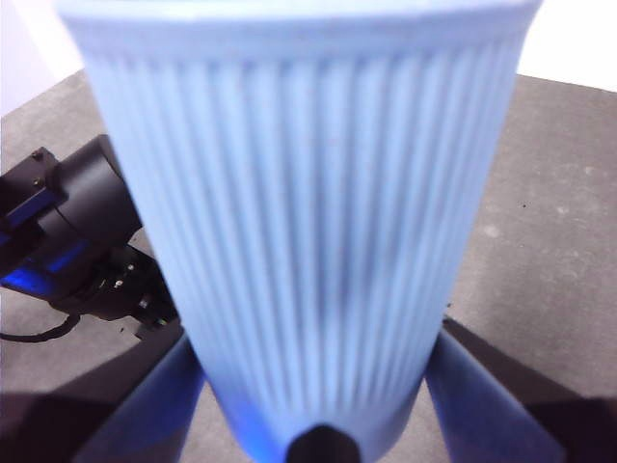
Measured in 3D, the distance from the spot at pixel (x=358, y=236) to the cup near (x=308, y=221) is 0.8 cm.
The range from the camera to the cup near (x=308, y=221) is 6.2 cm.
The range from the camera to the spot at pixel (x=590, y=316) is 40.5 cm.
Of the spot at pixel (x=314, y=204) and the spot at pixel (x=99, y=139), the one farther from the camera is the spot at pixel (x=99, y=139).
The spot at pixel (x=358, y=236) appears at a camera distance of 6.4 cm.
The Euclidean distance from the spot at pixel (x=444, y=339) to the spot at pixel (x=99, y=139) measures 26.2 cm.
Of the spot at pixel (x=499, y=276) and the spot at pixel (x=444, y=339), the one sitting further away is the spot at pixel (x=499, y=276).
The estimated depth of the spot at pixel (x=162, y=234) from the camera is 7.1 cm.
